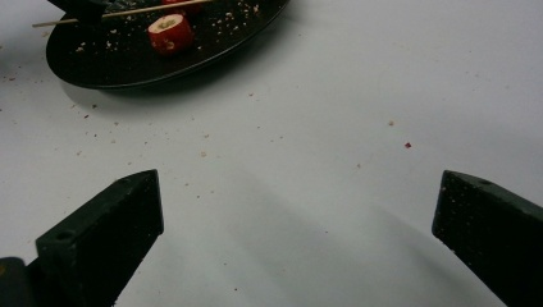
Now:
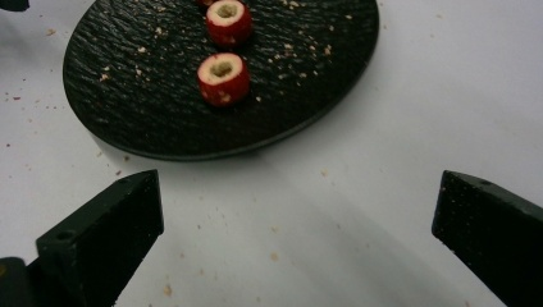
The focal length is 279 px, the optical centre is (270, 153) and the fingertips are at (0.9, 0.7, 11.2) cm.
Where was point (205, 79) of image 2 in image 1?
[152, 30]
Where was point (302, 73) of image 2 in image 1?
[235, 26]
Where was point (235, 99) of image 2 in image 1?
[178, 46]
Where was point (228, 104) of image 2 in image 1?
[173, 51]
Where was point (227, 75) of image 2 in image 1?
[170, 26]
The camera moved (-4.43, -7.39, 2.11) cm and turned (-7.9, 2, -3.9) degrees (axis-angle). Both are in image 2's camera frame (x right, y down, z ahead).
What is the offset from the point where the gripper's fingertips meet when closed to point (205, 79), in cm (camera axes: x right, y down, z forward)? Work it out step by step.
Same point in image 1: (152, 30)
Lens distortion: small
Without the rotation = (152, 30) rotated by (7.9, -2, 3.9) degrees = (141, -31)
Parallax in y = -31 - 79 = -110 px
Pixels from centre = -31 - 153 = -184 px
Depth = (focal length * move down - pixels from centre * move ahead) / parallax = (279 * (-7.39) - (-184) * 2.11) / (-110) = (-2061.81 - (-388.24)) / (-110) = -1673.57 / (-110) = 15.2 cm
Right of the camera = (x - centre x) * depth / focal length = (205 - 270) * 15.2 / 279 = -3.5 cm
Down from the camera = (y - centre y) * depth / focal length = (79 - 153) * 15.2 / 279 = -4.0 cm
From the fingertips = (right, down, depth) - fingertips = (-3.5, -4.0, 15.2) - (0.9, 0.7, 11.2) = (-4.4, -4.7, 4.0) cm
Would closing now pinch that exact spot? no
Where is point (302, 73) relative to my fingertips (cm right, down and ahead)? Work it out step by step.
Same point in image 1: (235, 26)
Lens distortion: small
Without the rotation = (235, 26) rotated by (7.9, -2, 3.9) degrees = (233, -27)
Parallax in y = -27 - 73 = -100 px
Pixels from centre = -27 - 153 = -180 px
Depth = (focal length * move down - pixels from centre * move ahead) / parallax = (279 * (-7.39) - (-180) * 2.11) / (-100) = (-2061.81 - (-379.8)) / (-100) = -1682.01 / (-100) = 16.8 cm
Right of the camera = (x - centre x) * depth / focal length = (302 - 270) * 16.8 / 279 = 1.9 cm
Down from the camera = (y - centre y) * depth / focal length = (73 - 153) * 16.8 / 279 = -4.8 cm
From the fingertips = (right, down, depth) - fingertips = (1.9, -4.8, 16.8) - (0.9, 0.7, 11.2) = (1.0, -5.5, 5.6) cm
Would closing now pinch that exact spot? no
